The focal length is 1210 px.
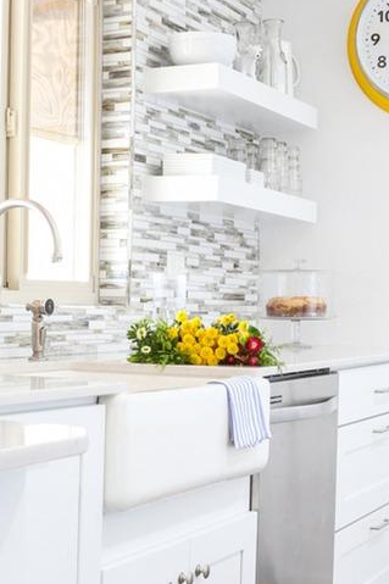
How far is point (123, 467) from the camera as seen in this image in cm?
223

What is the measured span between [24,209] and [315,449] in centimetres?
104

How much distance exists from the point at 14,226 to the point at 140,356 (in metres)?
0.57

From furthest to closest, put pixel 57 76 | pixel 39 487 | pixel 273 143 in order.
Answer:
pixel 273 143 > pixel 57 76 > pixel 39 487

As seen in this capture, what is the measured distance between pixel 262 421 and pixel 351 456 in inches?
36.1

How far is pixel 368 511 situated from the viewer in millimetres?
3803

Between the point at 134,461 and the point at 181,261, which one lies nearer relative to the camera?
the point at 134,461

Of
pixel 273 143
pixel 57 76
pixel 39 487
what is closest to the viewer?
pixel 39 487

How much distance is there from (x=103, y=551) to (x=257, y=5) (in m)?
2.93

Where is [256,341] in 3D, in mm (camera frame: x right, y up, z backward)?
(154, -125, -3048)

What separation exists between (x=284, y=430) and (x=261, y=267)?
5.58 feet

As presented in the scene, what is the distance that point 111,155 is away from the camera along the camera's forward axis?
3709mm

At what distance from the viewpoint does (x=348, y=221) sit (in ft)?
15.0

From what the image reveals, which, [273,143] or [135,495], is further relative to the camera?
[273,143]

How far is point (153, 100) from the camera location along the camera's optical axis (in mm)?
3828

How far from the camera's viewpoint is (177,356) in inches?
119

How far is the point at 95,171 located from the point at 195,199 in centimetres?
32

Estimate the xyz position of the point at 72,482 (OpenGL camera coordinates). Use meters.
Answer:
(-0.21, -0.33, -2.10)

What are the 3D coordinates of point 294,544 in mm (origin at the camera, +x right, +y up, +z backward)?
(258, -655, -3169)

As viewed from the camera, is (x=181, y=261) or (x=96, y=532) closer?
(x=96, y=532)

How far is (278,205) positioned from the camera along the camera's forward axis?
13.8 feet

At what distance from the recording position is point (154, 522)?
243 centimetres

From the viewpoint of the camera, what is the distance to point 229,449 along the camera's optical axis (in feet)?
8.73
